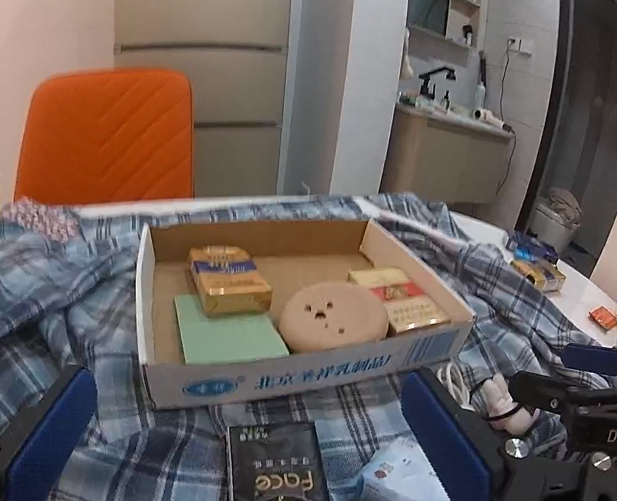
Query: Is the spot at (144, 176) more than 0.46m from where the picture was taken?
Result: Yes.
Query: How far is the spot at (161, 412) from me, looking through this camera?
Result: Approx. 0.191m.
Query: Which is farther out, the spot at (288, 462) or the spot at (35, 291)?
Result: The spot at (35, 291).
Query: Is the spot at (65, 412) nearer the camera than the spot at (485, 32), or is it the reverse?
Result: The spot at (65, 412).
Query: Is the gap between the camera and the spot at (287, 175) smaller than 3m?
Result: Yes.
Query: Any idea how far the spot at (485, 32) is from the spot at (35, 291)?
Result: Approx. 2.484m.
